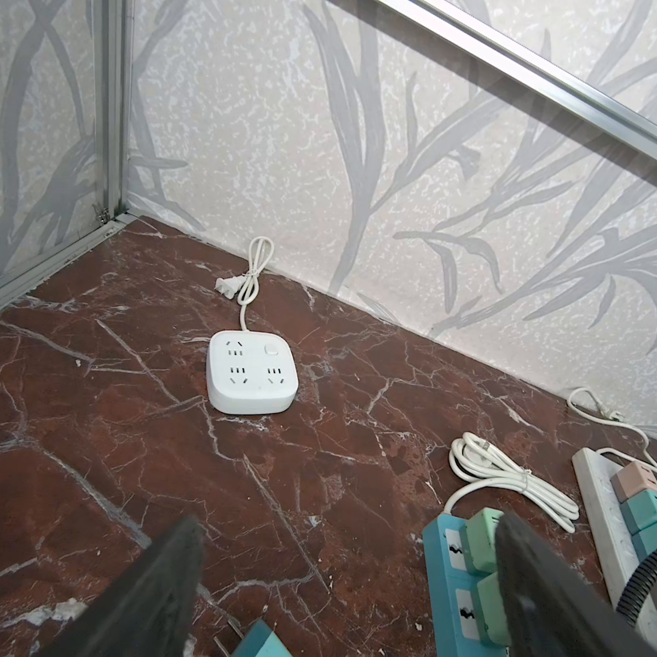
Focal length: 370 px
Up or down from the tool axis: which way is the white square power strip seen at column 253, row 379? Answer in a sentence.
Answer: You'd move down.
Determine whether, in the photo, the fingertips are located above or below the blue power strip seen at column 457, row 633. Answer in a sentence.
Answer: In the photo, the fingertips are above the blue power strip seen at column 457, row 633.
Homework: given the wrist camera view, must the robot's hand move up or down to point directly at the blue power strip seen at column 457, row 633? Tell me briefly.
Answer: Looks like down.
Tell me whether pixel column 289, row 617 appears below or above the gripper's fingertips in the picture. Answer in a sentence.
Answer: Pixel column 289, row 617 appears below the gripper's fingertips in the picture.
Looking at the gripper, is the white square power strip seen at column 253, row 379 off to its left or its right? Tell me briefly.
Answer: Confirmed: left.
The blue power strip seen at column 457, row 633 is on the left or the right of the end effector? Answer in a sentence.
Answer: I'm going with right.
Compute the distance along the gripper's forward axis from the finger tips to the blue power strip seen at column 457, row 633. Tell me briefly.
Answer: About 4.2 in.
